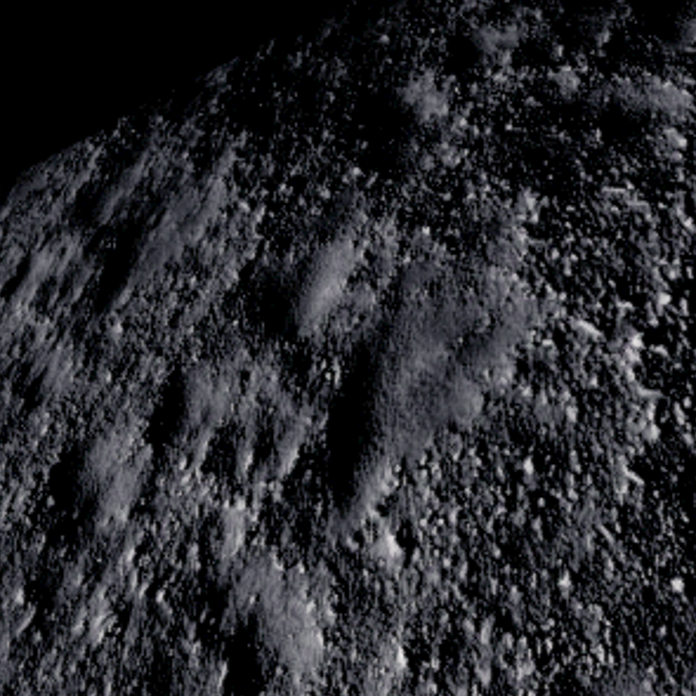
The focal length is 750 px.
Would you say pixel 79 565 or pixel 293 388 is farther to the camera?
pixel 79 565

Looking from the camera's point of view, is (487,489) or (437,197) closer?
(487,489)

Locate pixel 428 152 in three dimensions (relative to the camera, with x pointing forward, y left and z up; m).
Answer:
(6.26, -0.70, 1.68)

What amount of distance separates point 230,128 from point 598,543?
654 centimetres

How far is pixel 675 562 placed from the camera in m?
3.33

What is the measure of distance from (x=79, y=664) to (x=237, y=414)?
177 cm

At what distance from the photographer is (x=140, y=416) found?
656 cm

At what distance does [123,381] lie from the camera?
6.98 m

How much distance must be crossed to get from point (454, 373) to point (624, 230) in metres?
1.39

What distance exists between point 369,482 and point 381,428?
349 millimetres

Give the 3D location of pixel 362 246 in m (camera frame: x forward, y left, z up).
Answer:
(6.06, -0.14, 0.84)

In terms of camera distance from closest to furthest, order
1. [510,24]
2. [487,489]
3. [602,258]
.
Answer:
[487,489] < [602,258] < [510,24]

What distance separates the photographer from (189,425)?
20.1 feet

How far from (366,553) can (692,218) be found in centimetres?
268

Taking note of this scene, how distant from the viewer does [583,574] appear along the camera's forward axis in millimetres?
3565

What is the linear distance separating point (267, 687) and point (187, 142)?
20.9ft

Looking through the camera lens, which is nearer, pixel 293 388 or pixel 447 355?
pixel 447 355

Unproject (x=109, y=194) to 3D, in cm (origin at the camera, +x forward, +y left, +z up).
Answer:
(932, 279, 189)

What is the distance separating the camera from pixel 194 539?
5.41 m

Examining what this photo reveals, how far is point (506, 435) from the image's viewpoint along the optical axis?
423 centimetres

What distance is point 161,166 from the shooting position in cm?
898

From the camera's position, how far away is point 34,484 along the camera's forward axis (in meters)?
6.93

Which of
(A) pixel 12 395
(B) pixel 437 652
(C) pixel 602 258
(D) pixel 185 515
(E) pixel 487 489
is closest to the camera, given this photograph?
(B) pixel 437 652
